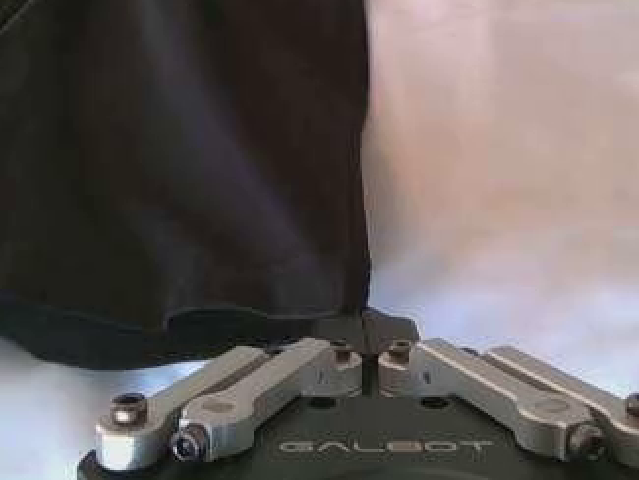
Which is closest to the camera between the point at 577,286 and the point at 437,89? The point at 577,286.
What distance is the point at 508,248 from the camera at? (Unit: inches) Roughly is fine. 10 in.
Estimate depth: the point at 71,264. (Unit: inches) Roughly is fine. 12 in.
